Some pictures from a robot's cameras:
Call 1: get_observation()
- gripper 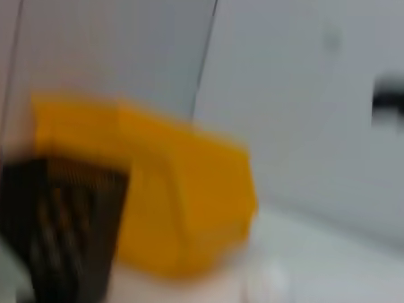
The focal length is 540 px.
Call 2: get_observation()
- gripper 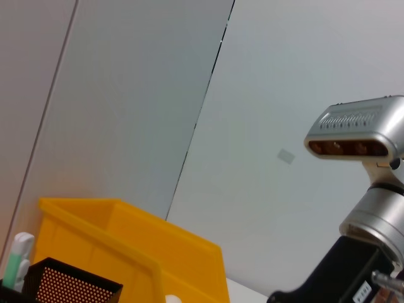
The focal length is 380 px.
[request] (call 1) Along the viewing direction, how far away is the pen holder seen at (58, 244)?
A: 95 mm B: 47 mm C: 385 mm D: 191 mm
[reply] C
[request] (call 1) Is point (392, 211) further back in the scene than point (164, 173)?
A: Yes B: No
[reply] A
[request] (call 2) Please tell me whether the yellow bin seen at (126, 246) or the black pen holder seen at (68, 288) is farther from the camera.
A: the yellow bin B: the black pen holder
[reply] A
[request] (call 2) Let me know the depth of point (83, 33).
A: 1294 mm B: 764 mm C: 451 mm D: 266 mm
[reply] C
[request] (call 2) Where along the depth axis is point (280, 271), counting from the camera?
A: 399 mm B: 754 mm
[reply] B
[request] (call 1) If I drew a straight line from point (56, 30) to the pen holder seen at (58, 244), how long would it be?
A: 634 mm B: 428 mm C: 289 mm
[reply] C
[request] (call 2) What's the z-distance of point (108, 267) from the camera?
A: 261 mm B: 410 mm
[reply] B
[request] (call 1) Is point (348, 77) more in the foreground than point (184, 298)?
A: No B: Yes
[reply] A
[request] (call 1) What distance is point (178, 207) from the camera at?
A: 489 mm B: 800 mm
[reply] A
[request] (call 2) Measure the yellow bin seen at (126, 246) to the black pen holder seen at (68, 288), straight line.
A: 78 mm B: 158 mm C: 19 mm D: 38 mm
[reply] A
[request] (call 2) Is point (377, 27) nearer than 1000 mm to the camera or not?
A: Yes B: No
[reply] A
